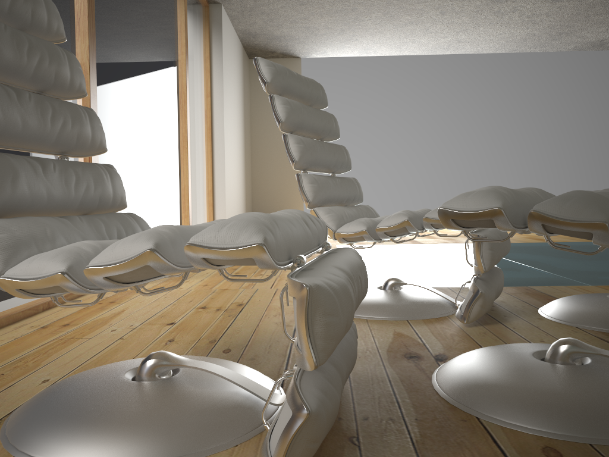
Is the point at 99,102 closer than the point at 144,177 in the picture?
Yes

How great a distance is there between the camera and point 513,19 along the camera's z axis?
19.7 feet

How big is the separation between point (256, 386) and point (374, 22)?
5676 mm

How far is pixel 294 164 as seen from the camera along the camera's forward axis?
196 cm

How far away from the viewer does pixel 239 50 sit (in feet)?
21.7

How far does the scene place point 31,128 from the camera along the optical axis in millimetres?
1105

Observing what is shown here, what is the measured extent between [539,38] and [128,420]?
7223 mm

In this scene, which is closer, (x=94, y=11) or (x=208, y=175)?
(x=94, y=11)

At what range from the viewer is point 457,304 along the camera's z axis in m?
1.79

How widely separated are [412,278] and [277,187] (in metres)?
4.92

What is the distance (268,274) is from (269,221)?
222 cm

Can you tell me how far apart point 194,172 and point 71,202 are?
3610mm

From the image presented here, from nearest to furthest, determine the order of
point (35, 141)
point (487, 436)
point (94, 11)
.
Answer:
point (487, 436) < point (35, 141) < point (94, 11)

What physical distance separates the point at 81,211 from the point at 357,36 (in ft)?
19.3

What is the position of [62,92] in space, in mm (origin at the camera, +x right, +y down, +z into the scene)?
(-611, -304, 1332)

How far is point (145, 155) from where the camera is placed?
3.39 metres

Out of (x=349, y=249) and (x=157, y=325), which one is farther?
(x=157, y=325)

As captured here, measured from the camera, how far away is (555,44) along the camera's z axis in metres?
7.02

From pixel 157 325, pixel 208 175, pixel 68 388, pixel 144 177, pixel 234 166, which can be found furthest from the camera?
pixel 234 166

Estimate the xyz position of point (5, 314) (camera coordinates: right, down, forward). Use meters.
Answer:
(-1.06, 0.36, 1.86)

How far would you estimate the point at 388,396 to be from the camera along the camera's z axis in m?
1.11

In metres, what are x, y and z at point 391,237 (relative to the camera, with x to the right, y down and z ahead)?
(0.31, 0.09, 1.86)

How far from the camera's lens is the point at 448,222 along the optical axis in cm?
102
